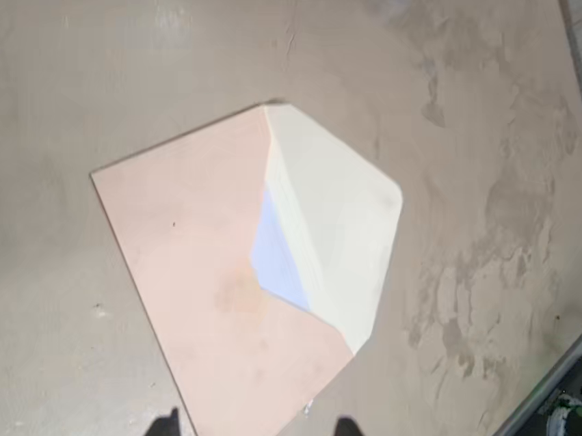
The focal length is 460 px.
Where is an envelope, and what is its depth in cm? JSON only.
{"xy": [206, 297], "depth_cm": 24.3}
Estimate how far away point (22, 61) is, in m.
0.21
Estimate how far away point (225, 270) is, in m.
0.25
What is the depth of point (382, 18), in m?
0.36
